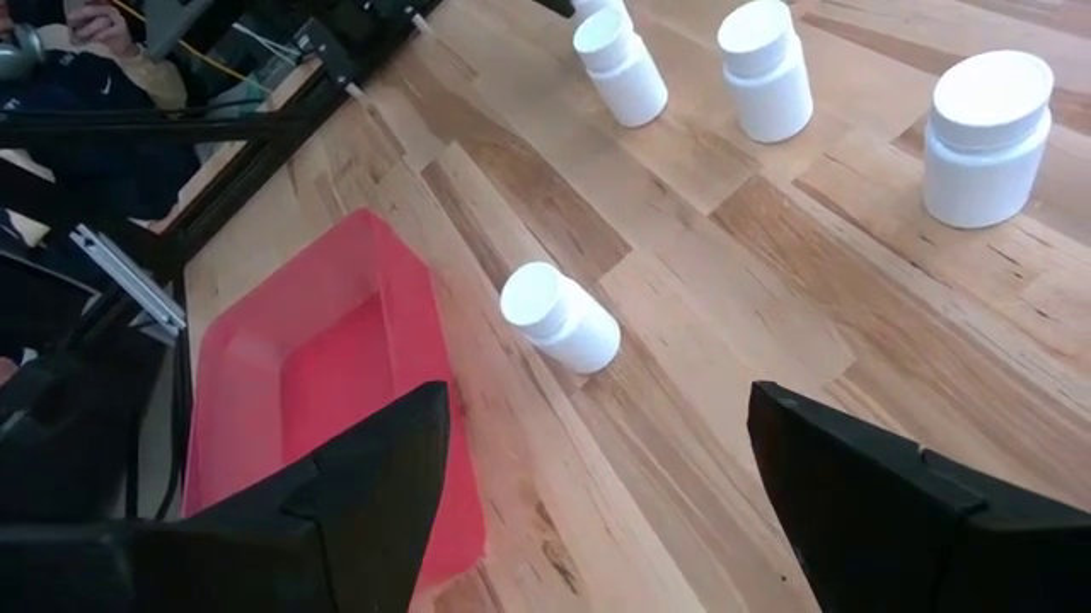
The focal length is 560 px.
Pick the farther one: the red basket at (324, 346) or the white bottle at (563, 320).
red basket

